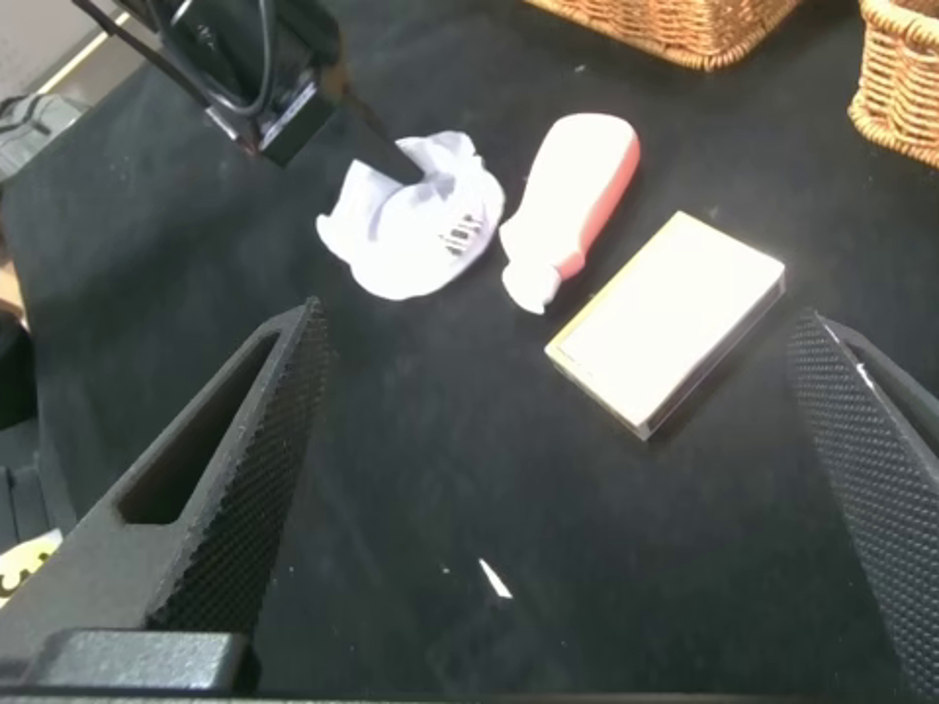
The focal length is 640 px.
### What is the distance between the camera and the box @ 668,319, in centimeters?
About 28.2 cm.

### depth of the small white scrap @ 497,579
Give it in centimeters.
Looks like 27.5 cm.

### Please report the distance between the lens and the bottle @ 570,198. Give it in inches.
Maybe 12.8 in.

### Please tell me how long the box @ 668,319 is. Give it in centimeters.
Roughly 9.7 cm at its longest.

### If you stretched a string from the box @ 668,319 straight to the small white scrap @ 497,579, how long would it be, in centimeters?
Just about 13.6 cm.

